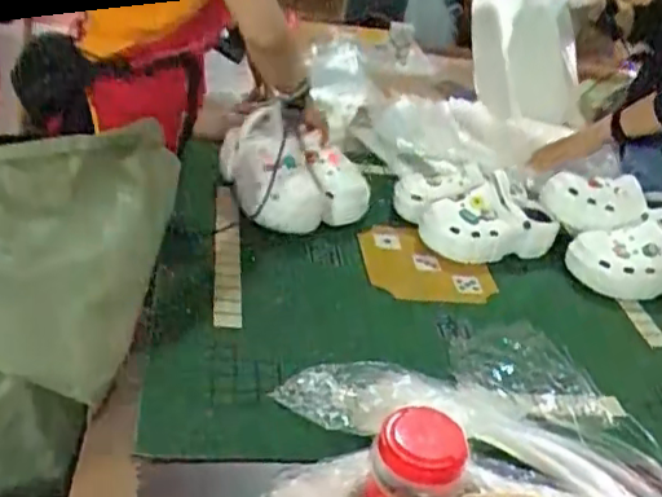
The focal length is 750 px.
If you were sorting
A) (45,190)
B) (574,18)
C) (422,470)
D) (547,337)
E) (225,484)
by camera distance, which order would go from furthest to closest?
(574,18), (547,337), (45,190), (225,484), (422,470)

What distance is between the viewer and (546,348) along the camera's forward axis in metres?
1.11

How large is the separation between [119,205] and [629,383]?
760 millimetres

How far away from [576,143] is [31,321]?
1.08 metres

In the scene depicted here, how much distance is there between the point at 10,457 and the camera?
796 mm

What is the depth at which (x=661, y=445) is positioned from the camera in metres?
1.05

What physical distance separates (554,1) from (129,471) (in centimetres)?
126.2

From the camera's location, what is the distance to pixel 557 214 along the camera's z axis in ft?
4.29

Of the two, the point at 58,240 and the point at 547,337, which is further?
the point at 547,337

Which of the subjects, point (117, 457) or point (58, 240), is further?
point (58, 240)

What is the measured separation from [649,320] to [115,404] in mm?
816

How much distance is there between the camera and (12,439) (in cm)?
79.2

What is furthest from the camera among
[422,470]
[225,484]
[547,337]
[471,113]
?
[471,113]

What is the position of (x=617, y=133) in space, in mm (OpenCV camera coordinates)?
(576, -230, 1513)

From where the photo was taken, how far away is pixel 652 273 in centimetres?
122.5

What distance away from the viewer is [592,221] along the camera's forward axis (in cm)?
131.0

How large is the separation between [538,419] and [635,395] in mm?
213

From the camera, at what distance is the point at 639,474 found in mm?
914

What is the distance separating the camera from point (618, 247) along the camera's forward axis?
124.8 cm

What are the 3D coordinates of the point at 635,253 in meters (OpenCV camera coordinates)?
(0.503, 0.007, 1.244)

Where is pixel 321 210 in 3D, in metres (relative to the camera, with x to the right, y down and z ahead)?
(-0.016, -0.064, 1.256)

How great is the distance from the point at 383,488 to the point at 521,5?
3.876 ft
